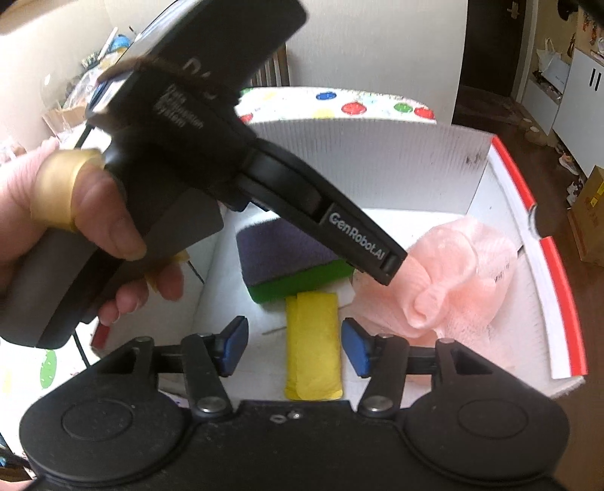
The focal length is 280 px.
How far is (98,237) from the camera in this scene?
0.08 meters

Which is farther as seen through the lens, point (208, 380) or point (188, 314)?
point (188, 314)

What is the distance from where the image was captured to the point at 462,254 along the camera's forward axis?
5.87 inches

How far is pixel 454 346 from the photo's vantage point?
82 mm

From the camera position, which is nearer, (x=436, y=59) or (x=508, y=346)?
(x=508, y=346)

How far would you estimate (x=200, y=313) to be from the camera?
0.798 ft

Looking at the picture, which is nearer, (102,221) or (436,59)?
(102,221)

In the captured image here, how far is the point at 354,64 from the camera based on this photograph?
3.119ft

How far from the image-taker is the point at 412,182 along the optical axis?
0.821 feet

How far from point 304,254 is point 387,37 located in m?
1.10

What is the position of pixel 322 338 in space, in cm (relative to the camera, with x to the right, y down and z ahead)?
(2.0, 6.1, 20.4)

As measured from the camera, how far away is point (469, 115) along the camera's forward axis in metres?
1.71

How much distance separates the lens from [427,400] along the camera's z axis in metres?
0.05

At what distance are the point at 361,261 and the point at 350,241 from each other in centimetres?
1.2

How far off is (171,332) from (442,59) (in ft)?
4.14

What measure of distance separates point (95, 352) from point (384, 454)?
155 mm

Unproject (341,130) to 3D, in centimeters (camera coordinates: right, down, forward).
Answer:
(3.9, -10.7, 21.9)

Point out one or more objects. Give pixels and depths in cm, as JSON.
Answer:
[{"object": "folded yellow cloth", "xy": [312, 348], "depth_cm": 20.1}]
